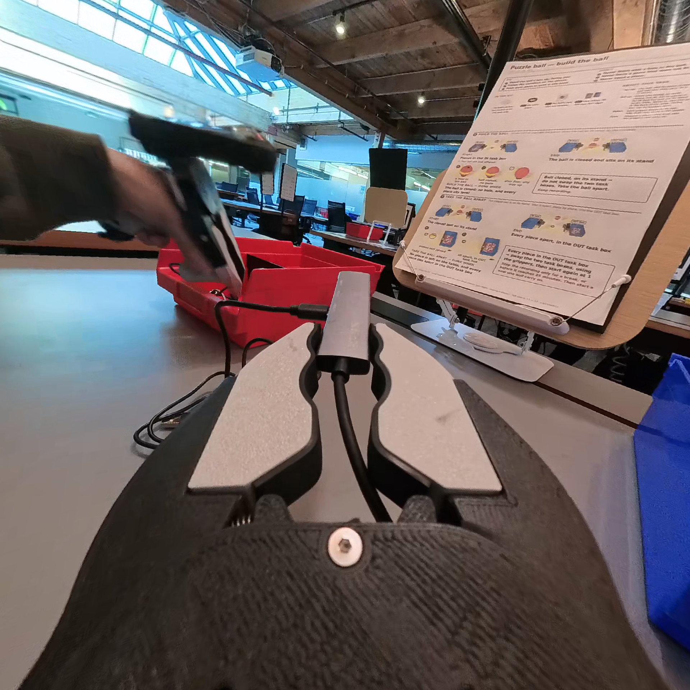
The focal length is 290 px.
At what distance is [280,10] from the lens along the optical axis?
3.946m

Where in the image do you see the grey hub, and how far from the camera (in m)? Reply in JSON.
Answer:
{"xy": [349, 317], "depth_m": 0.139}

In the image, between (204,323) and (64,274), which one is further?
(64,274)

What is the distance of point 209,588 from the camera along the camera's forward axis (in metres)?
0.045

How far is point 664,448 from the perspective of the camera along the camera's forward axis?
235mm

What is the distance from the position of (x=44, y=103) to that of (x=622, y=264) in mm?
7918

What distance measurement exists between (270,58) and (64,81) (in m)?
3.605

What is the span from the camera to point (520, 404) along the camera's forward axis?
36.3 cm

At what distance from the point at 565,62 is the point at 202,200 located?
24.51 inches

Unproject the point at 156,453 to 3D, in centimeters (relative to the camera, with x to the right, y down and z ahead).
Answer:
(-4.5, 2.6, 7.0)

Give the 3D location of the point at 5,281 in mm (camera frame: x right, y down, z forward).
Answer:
(-473, -88, 403)

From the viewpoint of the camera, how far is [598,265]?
361 millimetres

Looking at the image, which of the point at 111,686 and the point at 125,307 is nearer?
the point at 111,686

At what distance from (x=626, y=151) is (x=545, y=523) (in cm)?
54.6

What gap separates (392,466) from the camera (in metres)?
0.069

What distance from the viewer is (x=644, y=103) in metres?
0.391

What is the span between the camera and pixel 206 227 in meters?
0.296

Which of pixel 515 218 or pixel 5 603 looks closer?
pixel 5 603
